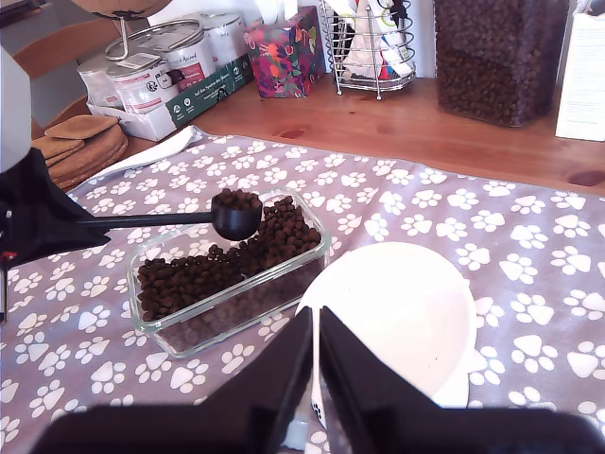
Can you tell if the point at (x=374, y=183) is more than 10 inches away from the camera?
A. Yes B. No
A
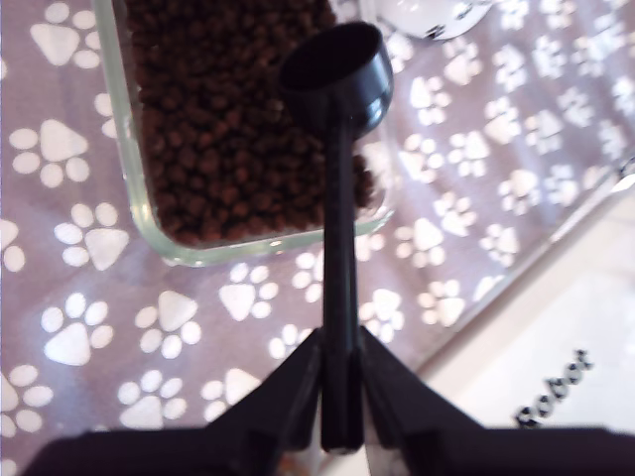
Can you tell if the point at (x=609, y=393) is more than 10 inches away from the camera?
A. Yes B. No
A
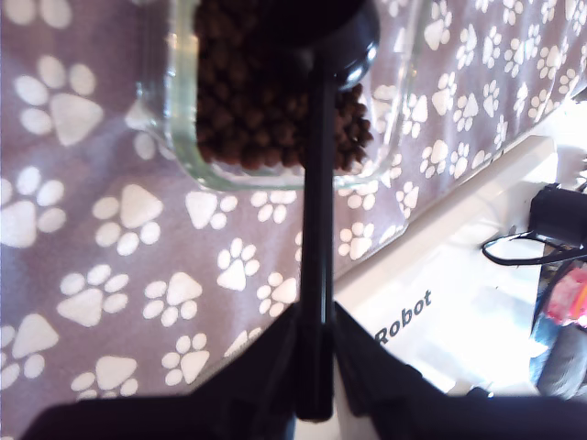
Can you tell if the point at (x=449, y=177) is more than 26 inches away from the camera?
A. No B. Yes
A
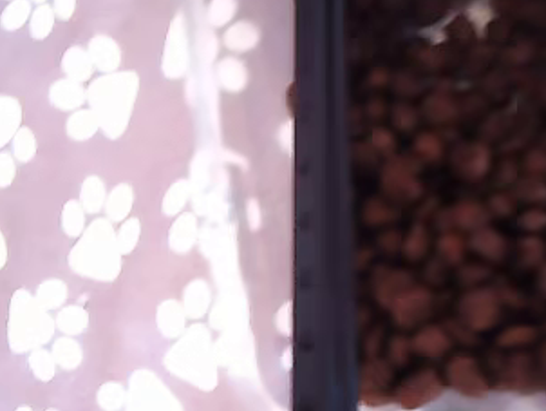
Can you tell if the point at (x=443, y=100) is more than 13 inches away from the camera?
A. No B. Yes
A
